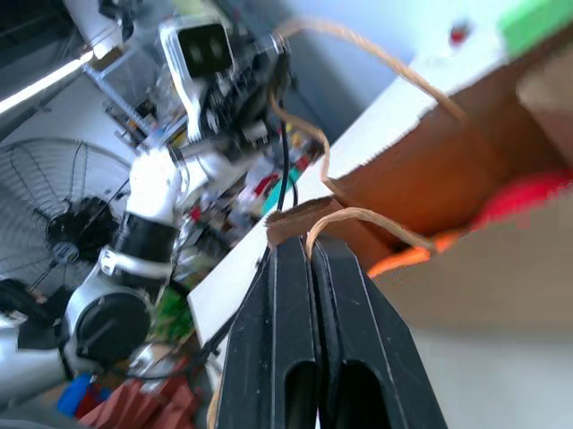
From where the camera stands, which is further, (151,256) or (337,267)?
(151,256)

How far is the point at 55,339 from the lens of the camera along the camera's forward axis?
0.295m

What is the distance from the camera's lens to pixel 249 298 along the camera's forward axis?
0.069m

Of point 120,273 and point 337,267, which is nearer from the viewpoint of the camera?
point 337,267

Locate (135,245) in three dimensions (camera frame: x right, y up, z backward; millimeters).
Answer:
(-129, -30, -314)

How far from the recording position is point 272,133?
26.8 cm

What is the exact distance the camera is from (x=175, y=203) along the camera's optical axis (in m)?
0.326

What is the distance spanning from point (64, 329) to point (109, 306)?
0.046m

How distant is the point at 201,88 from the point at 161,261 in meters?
0.159

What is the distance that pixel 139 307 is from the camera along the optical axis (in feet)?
0.997

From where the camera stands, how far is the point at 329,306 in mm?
66

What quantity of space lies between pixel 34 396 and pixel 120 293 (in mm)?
115

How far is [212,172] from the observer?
324 mm

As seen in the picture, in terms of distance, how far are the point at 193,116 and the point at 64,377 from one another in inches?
9.68

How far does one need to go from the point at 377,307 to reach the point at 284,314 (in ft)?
0.058

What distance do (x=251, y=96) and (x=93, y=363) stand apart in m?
0.258

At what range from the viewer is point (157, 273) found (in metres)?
0.321

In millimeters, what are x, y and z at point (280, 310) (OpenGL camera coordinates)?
(0, -18, -63)

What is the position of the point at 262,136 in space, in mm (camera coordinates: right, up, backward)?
(-14, 57, -266)

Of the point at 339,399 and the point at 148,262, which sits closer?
the point at 339,399

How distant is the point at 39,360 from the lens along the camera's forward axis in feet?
0.933
